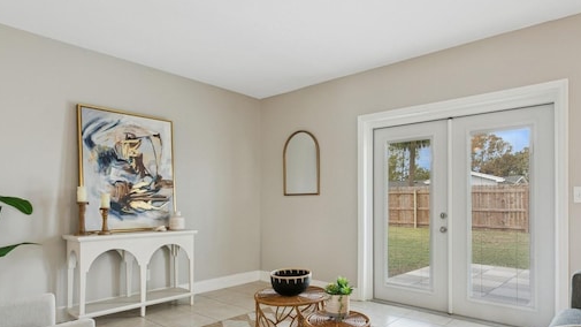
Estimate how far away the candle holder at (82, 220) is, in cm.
324.2
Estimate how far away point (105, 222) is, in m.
3.336
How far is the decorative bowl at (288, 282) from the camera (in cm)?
231.4
